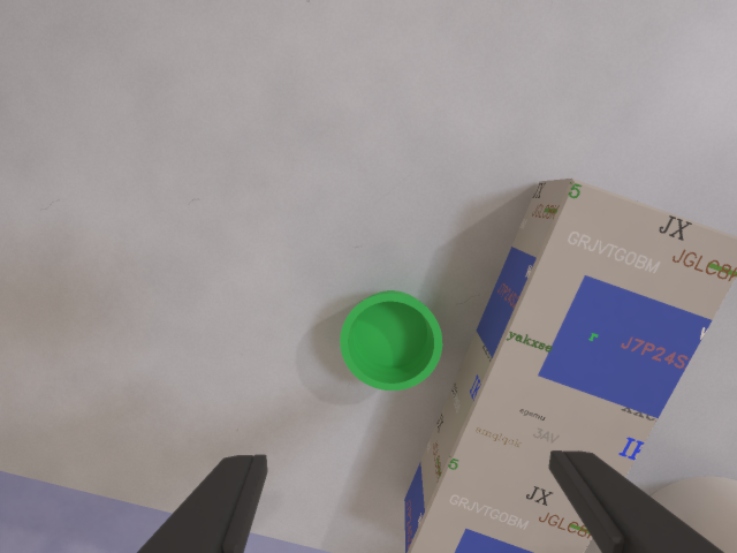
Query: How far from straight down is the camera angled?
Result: 12°
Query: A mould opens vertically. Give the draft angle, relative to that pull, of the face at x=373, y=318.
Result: 90°
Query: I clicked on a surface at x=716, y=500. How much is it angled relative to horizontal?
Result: 84°
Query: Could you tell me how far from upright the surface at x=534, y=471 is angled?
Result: 90°
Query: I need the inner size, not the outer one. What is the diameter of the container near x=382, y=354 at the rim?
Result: 28 mm
